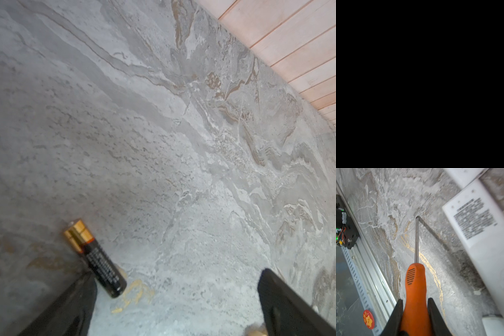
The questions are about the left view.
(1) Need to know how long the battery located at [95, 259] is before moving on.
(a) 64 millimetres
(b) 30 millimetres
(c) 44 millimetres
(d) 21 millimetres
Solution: (c) 44 millimetres
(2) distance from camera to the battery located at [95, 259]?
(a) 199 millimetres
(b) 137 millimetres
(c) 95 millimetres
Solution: (c) 95 millimetres
